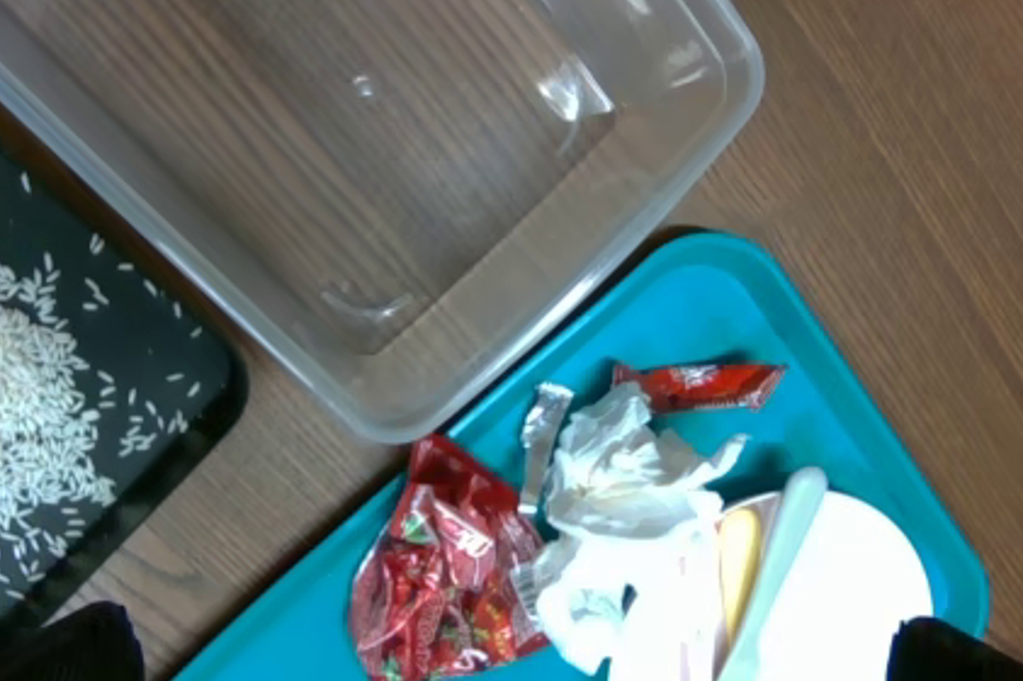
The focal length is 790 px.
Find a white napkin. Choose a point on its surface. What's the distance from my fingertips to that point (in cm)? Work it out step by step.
Where the fingertips would meet: pixel (507, 647), depth ~ 9.5 cm
White napkin: pixel (628, 509), depth ~ 33.0 cm
Ahead = object depth - fingertip depth = 33.0 - 9.5 = 23.5 cm
Right of the fingertips ~ 4.8 cm
Down from the fingertips ~ 2.5 cm
Straight-line distance = sqrt(ahead**2 + right**2 + down**2) = sqrt(23.5**2 + 4.8**2 + 2.5**2) = 24.1 cm
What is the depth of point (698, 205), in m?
0.373
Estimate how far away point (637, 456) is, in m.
0.329
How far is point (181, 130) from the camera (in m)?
0.310
